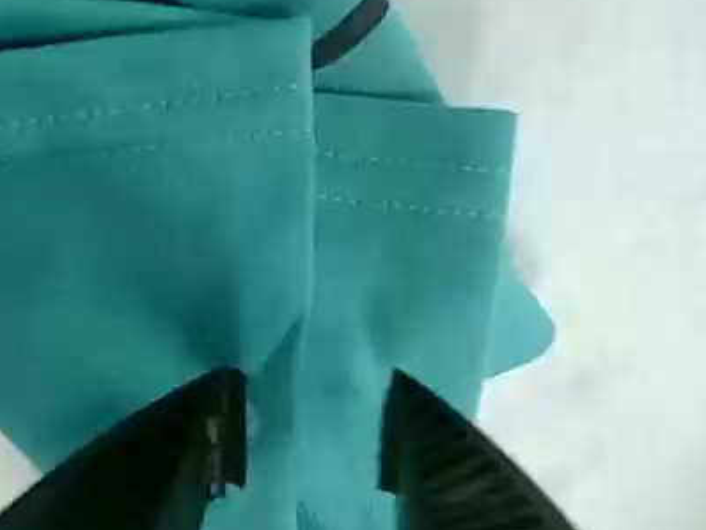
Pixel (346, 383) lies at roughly 14.9 centimetres from the camera.
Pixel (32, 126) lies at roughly 12.4 centimetres from the camera.
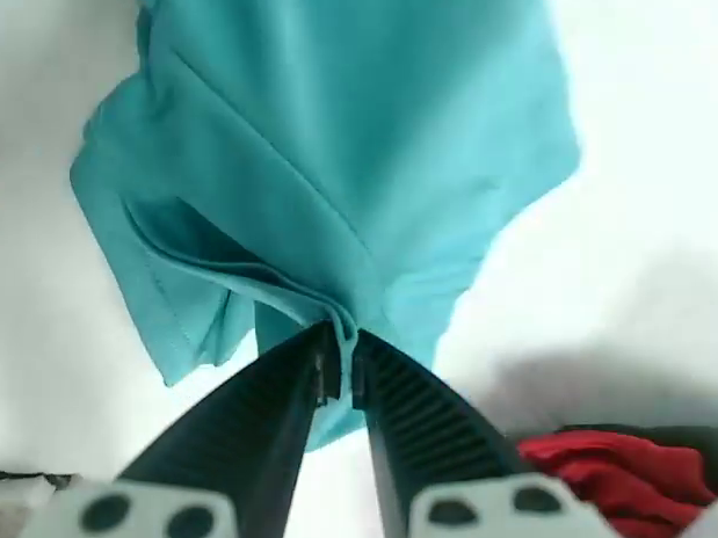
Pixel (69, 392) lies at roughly 23.4 centimetres from the camera.
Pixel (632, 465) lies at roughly 21.5 centimetres from the camera.
